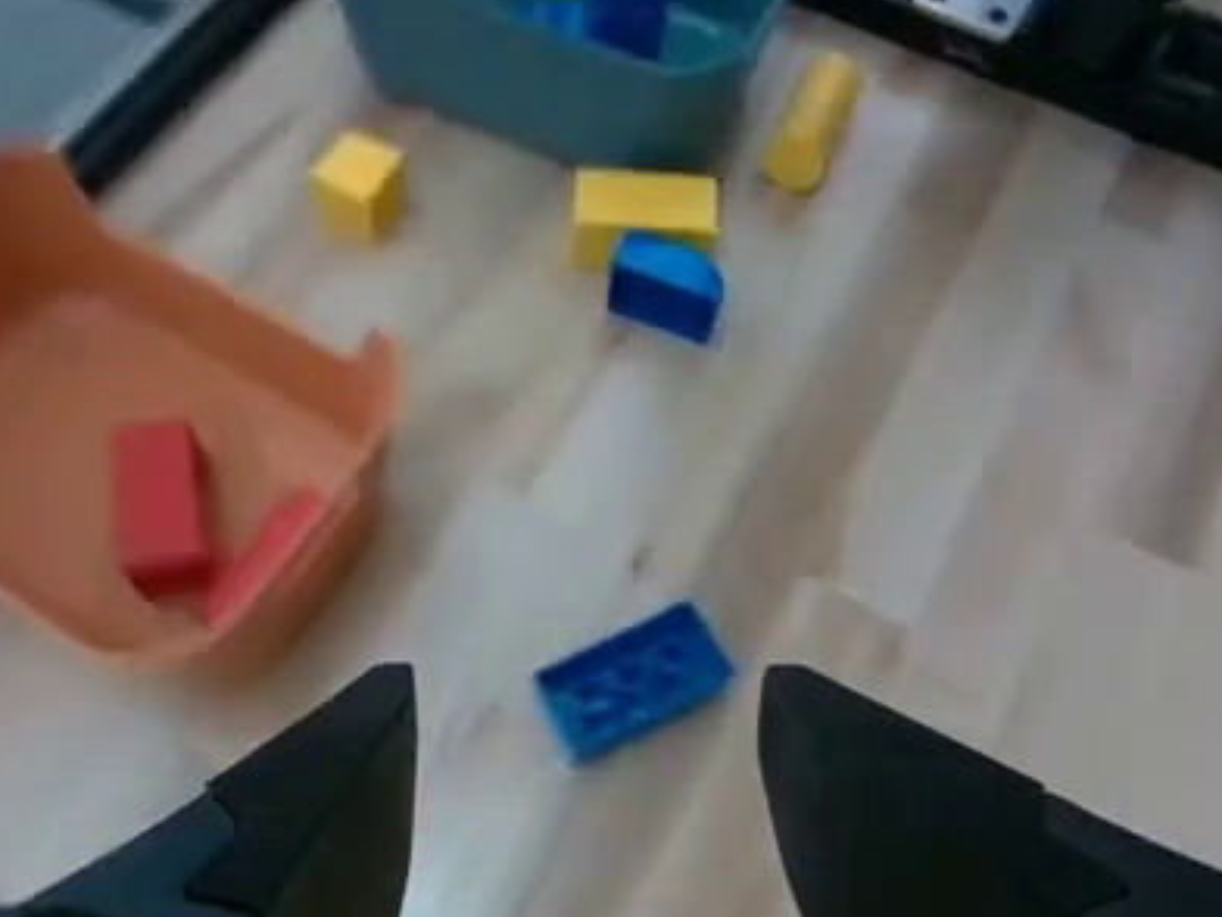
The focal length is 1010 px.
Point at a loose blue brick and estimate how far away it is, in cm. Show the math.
Location: (637, 681)
Opposite edges: (548, 725), (719, 640)
Size in pixels = sqrt((719 - 548)^2 + (725 - 640)^2) = 191 px
True size: about 6.9 cm
Depth = focal length * true size / size in pixels = 1010 * 6.9 / 191 = 36.5 cm
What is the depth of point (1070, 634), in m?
0.383
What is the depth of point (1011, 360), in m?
0.435
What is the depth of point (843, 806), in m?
0.085
